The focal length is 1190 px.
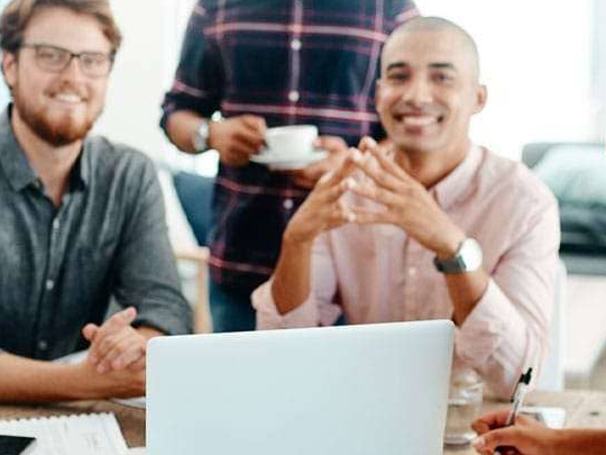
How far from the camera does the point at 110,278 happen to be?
2454 mm

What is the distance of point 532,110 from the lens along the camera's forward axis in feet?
18.0

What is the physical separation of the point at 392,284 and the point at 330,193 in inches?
13.1

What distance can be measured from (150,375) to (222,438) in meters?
0.13

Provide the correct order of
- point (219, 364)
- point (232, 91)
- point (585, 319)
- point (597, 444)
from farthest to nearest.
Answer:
point (585, 319) → point (232, 91) → point (597, 444) → point (219, 364)

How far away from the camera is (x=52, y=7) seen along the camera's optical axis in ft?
7.77

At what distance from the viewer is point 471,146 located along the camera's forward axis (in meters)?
2.36

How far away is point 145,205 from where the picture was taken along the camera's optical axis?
8.05 feet

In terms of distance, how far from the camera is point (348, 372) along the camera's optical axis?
145 centimetres

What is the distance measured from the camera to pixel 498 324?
2039 millimetres

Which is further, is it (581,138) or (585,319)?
(581,138)

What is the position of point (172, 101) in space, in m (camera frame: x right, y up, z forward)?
(-0.34, 0.33, 3.13)

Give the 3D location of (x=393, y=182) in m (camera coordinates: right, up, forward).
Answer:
(0.15, 0.08, 2.05)

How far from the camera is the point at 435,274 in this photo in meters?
2.26

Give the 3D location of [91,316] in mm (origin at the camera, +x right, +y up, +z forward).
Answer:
(-436, -183, 2447)

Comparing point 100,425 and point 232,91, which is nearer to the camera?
point 100,425

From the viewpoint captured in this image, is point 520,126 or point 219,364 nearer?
point 219,364

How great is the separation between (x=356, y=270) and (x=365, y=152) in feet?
1.14

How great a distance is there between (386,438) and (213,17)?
1.81 meters

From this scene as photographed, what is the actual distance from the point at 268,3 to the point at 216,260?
2.17 ft

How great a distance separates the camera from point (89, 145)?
8.12 ft

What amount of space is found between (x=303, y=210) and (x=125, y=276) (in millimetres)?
493

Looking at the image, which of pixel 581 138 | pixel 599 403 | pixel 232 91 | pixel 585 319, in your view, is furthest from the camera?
pixel 581 138
